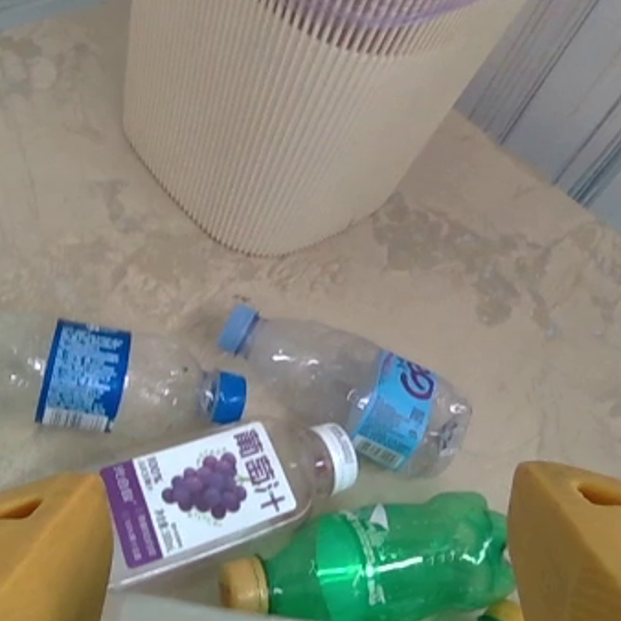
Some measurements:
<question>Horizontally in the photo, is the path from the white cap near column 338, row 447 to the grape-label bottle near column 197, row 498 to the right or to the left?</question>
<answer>Left</answer>
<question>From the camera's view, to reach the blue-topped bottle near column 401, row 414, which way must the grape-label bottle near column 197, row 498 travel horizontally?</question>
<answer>Right</answer>
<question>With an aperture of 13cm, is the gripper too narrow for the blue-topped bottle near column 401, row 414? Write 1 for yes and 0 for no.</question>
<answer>0</answer>
